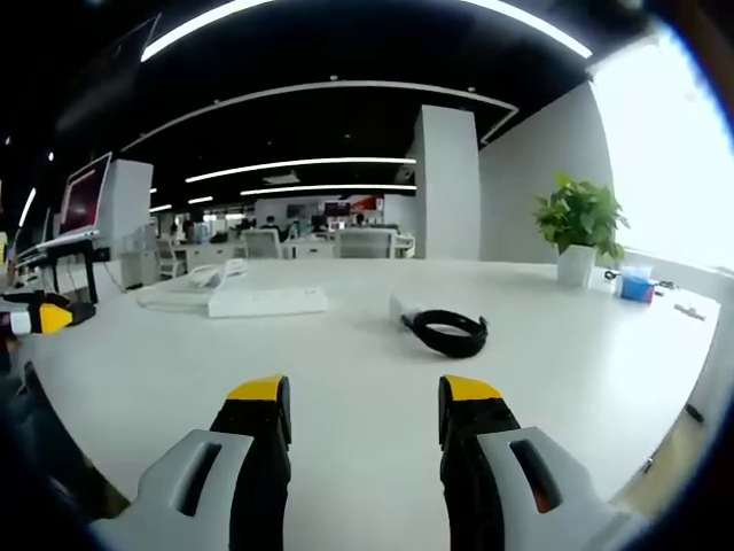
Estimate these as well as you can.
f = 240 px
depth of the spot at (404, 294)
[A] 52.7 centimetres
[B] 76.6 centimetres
[A] 52.7 centimetres
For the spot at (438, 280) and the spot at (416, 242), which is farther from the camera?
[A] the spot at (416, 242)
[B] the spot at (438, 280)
[A] the spot at (416, 242)
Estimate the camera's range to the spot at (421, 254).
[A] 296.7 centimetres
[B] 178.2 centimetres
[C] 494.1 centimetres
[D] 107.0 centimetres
[A] 296.7 centimetres
